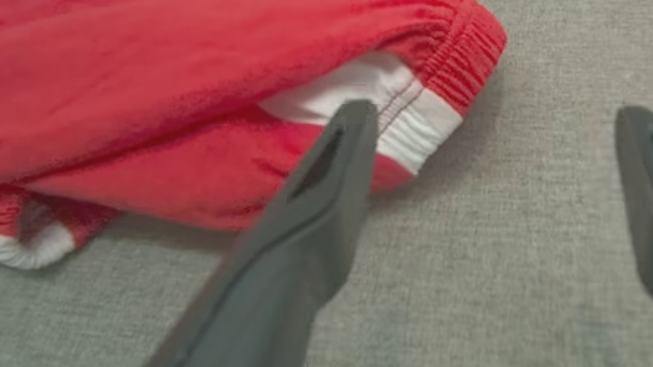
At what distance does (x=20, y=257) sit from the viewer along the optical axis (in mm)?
185

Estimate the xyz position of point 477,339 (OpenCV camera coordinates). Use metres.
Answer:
(0.034, 0.036, 0.142)

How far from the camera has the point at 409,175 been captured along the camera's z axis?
15.4 cm

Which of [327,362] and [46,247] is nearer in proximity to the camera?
[327,362]

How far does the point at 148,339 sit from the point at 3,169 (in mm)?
53

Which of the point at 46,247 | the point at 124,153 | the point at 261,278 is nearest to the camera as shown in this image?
the point at 261,278

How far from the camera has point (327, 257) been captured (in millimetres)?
88

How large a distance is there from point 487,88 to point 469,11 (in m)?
0.03

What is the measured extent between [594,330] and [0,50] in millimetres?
164

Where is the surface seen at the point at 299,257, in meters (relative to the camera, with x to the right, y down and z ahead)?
(-0.003, 0.009, 0.084)

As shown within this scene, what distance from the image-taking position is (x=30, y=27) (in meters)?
0.18

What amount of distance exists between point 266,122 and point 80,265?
0.229 ft

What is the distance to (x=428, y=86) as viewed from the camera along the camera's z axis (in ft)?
0.48

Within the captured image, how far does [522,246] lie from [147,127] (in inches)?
3.70

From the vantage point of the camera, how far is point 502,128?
0.17 meters

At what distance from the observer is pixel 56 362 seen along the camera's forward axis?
0.17 meters

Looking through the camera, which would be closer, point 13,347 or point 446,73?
point 446,73

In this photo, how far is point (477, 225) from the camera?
6.18 inches

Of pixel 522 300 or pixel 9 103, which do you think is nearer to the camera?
pixel 522 300

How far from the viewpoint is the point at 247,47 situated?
15.2cm

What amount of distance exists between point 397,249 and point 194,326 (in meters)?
0.09

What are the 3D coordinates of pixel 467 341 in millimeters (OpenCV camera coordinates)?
(32, 36, 143)

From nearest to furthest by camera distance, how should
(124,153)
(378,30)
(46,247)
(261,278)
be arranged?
(261,278)
(378,30)
(124,153)
(46,247)
